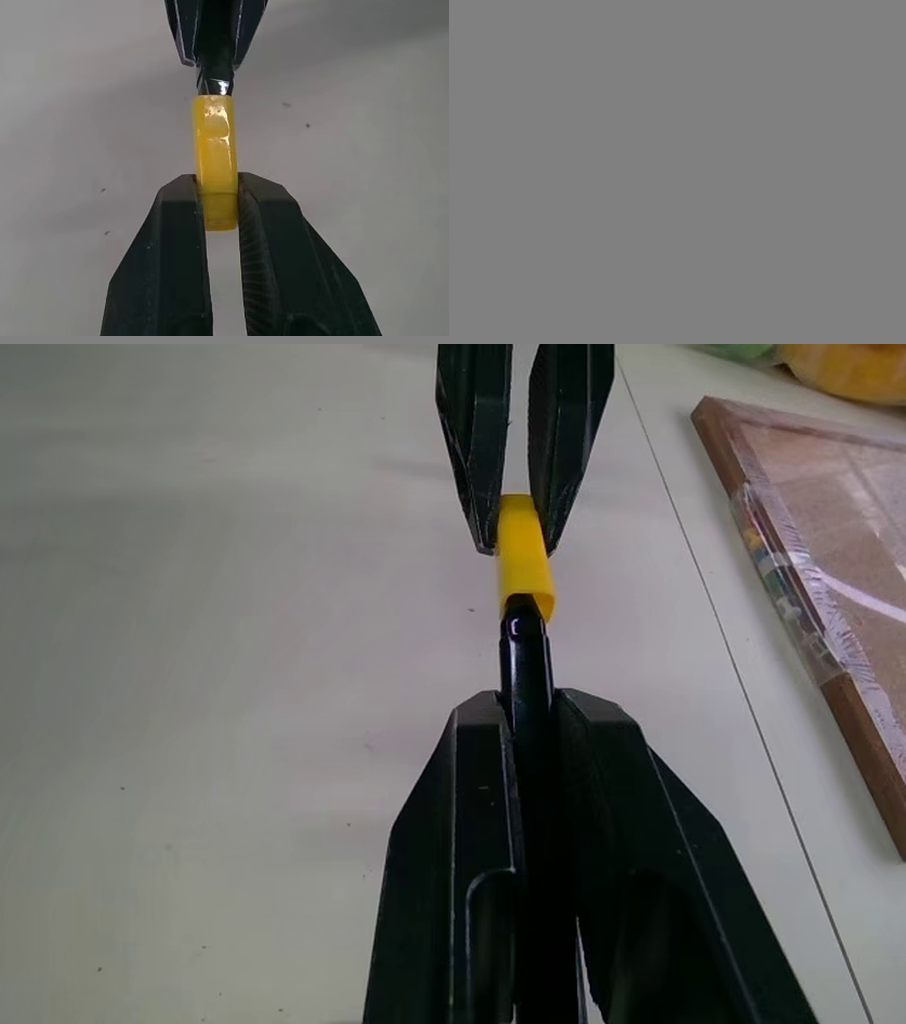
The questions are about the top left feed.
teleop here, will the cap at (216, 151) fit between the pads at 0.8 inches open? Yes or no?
Yes
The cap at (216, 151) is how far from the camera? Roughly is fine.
4 inches
